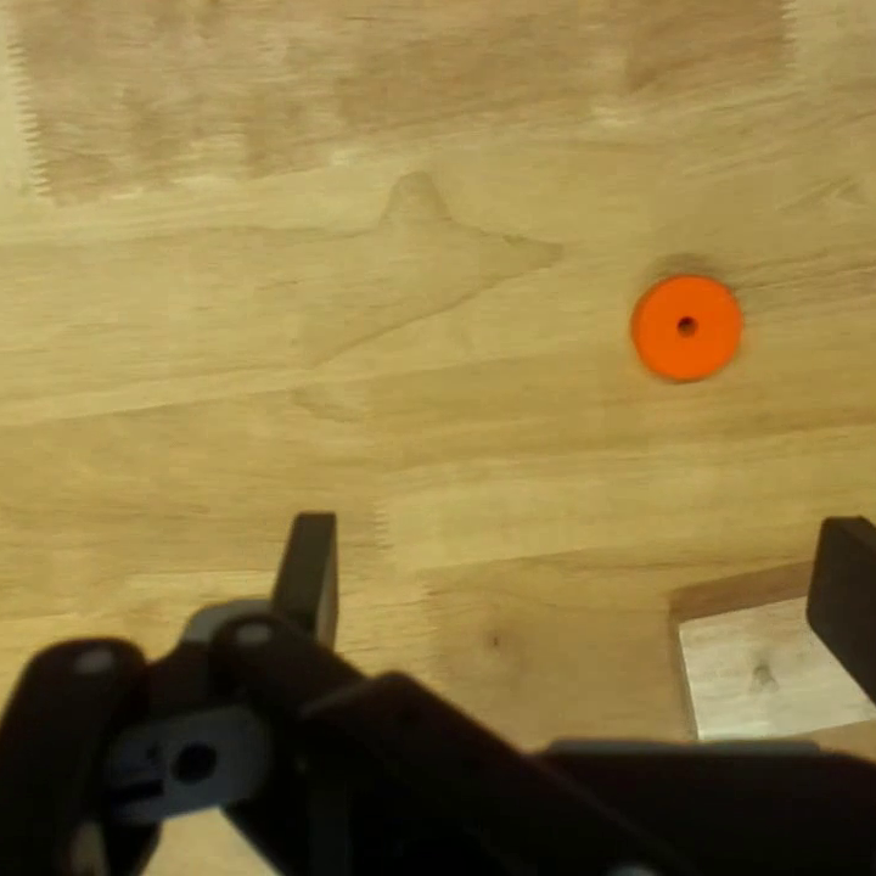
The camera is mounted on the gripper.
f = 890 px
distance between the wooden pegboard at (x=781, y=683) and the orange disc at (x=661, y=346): 5.5 in
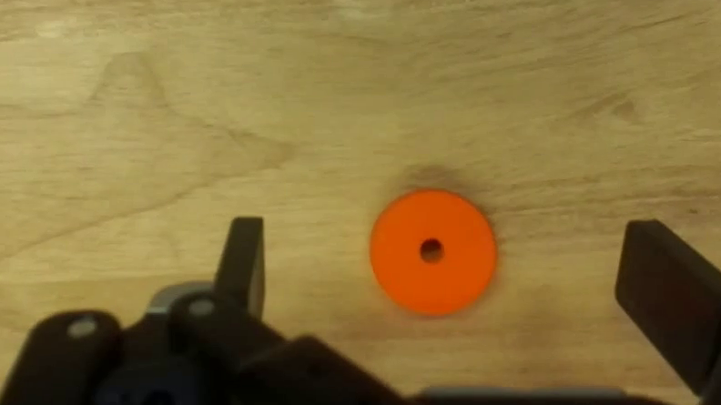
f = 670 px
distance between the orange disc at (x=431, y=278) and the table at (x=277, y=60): 3.3 in
